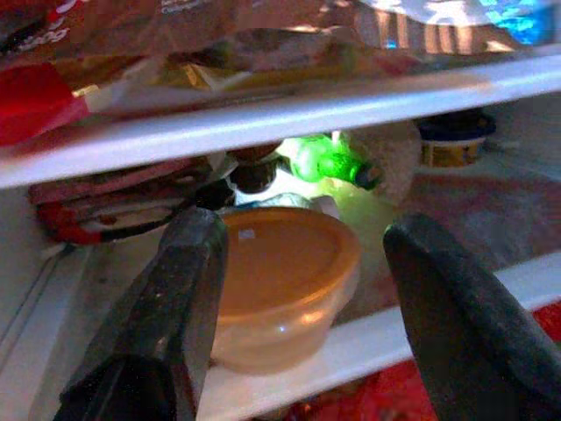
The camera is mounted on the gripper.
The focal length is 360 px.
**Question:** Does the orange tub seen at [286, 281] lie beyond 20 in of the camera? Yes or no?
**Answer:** no

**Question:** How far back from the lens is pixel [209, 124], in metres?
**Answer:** That's 0.134 m.

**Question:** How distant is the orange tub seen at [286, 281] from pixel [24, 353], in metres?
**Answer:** About 0.204 m apart.

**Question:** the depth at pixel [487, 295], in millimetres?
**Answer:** I'd say 64 mm.

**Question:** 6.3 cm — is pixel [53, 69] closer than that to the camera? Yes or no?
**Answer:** no

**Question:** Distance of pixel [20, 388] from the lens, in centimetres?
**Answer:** 22.9 cm or so.

